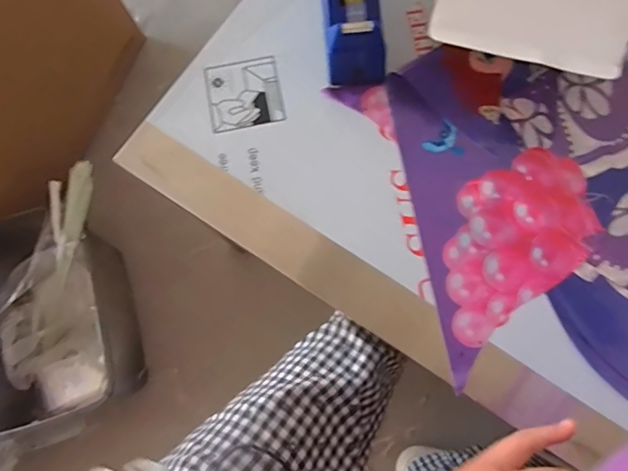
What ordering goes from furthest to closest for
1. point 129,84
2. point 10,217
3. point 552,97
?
point 129,84
point 10,217
point 552,97

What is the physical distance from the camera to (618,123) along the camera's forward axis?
0.563m

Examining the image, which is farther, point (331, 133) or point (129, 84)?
point (129, 84)

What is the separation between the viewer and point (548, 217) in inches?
21.20

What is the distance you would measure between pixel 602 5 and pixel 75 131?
886mm

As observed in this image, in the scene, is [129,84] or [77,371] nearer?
[77,371]

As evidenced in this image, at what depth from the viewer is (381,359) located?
573mm

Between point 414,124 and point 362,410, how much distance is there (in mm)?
348

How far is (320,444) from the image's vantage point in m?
0.511

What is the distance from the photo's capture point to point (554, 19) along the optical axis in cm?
49.3

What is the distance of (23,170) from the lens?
901 mm

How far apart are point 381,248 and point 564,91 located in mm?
327

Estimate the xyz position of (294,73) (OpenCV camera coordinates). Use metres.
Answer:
(-0.023, -0.203, 0.611)

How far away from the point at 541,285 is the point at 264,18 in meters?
0.475

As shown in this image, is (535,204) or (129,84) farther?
(129,84)

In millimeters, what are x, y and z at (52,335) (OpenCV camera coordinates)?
(-517, 200, 981)

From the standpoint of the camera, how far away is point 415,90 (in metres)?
0.585

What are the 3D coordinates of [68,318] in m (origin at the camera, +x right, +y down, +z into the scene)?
(-0.494, 0.168, 0.996)

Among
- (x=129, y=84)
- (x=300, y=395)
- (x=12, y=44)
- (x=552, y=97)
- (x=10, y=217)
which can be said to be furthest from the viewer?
(x=129, y=84)

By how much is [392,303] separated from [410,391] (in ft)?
0.775

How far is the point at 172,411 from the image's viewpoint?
3.038 ft

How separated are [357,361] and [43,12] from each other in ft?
2.528

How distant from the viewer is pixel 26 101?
2.786 feet
